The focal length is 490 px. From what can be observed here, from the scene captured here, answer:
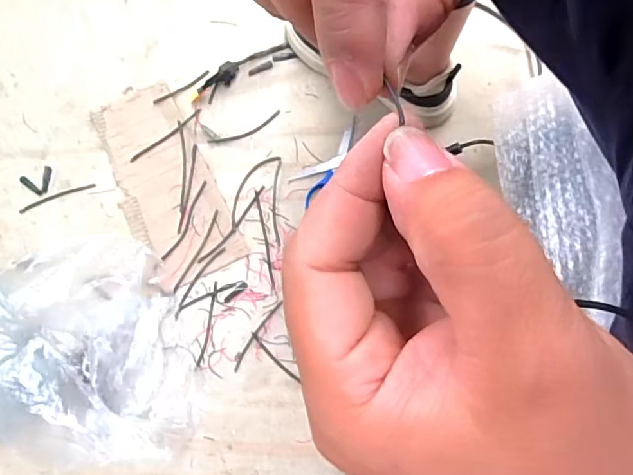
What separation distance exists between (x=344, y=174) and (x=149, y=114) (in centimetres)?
68.7

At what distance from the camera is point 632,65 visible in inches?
13.63

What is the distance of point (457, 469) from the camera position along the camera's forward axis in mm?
99

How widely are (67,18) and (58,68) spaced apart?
80 mm

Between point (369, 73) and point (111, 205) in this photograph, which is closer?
point (369, 73)

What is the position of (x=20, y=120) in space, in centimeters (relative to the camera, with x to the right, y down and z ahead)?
(-44.5, -17.7, 73.7)

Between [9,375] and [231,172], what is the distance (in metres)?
0.371

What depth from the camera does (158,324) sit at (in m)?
0.662

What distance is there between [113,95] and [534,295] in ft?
2.515

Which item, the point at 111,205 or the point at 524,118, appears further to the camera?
the point at 111,205

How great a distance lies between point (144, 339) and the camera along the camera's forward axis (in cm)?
65.5

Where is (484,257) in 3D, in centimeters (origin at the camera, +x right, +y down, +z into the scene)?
(3.3, 0.4, 9.6)

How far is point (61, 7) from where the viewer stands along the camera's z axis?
755mm

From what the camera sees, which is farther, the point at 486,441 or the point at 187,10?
the point at 187,10

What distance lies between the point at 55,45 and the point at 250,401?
0.607 meters

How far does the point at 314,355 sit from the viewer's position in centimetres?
11.2

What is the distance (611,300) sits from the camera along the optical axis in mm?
437

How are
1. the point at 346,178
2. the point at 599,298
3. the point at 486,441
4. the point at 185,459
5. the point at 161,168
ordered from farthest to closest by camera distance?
the point at 161,168
the point at 185,459
the point at 599,298
the point at 346,178
the point at 486,441

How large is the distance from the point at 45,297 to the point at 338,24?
618mm

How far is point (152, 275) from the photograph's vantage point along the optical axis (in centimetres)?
66.7

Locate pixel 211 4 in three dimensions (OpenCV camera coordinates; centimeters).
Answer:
(-16.5, -36.6, 77.1)

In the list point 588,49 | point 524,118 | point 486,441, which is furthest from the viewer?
point 524,118

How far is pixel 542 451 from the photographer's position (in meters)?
0.094
